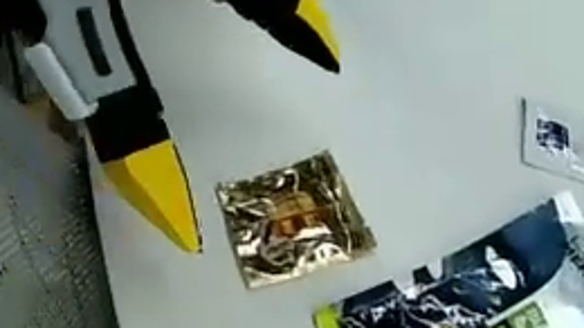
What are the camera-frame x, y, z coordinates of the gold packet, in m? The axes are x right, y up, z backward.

(0.013, -0.033, -0.230)

